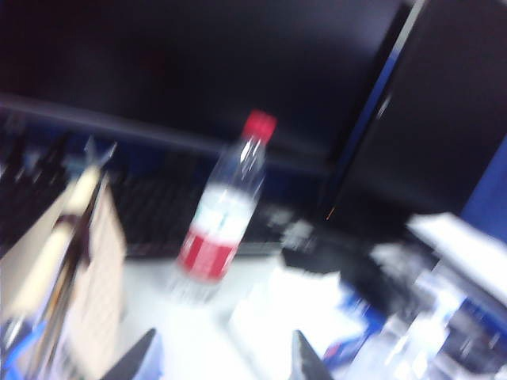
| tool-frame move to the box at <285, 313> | 1.4 inches to the right, 8.8 inches down, 8.3 inches forward |
